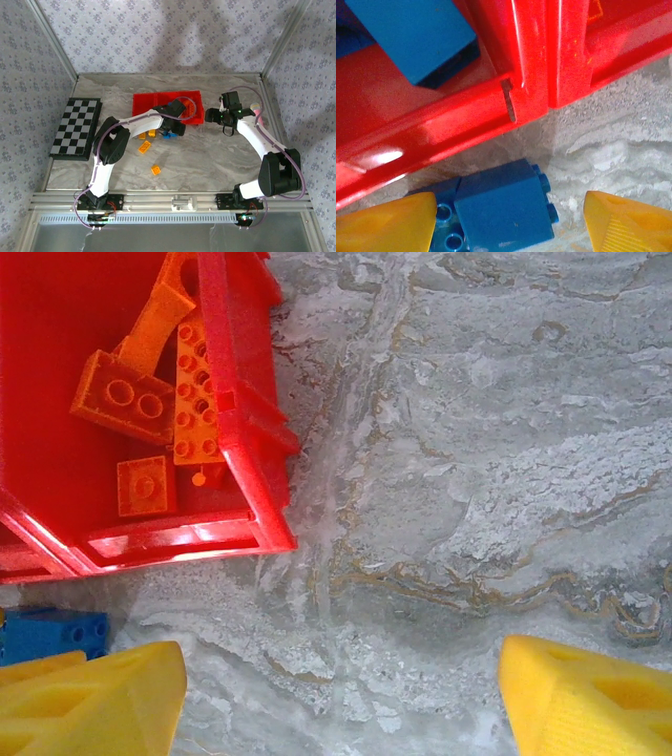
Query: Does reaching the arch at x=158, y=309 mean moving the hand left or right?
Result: left
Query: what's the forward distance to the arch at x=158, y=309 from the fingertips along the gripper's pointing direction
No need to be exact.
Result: about 7 inches
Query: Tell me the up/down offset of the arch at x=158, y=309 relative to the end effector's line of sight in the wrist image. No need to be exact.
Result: 3 inches up
